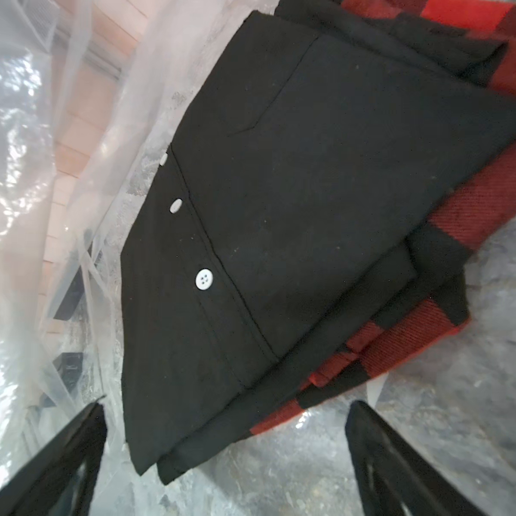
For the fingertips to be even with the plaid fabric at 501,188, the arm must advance 4 cm.
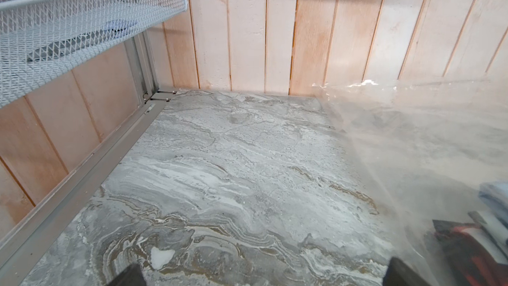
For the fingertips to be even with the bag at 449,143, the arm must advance 24 cm.
